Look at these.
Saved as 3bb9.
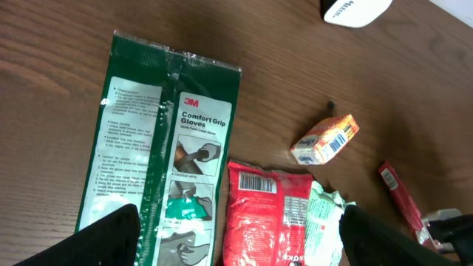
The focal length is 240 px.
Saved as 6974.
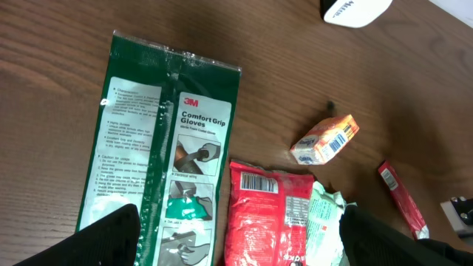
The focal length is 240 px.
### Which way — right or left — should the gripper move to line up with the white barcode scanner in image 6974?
right

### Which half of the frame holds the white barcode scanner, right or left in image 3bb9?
right

